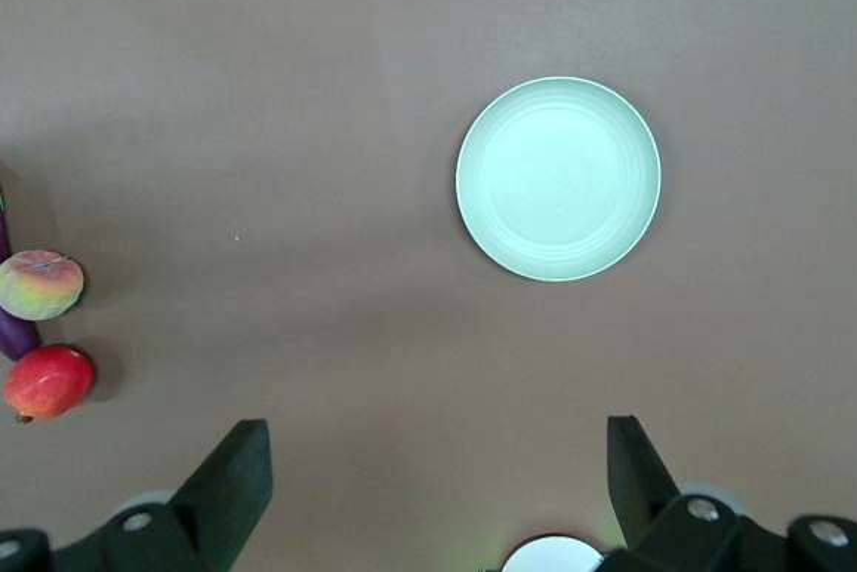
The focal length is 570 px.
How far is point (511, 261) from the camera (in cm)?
64.8
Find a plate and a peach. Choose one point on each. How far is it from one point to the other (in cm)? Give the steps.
Plate: at (557, 163), depth ≈ 64.3 cm
Peach: at (40, 282), depth ≈ 61.0 cm
Gap in the image plane ≈ 57.4 cm
Depth gap = 64.3 − 61.0 = 3.3 cm
Straight-line distance = √(gap in the image plane² + depth gap²) = √(57.4² + 3.3²) = 57.5 cm
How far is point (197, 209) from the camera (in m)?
0.660
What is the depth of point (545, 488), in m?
0.715
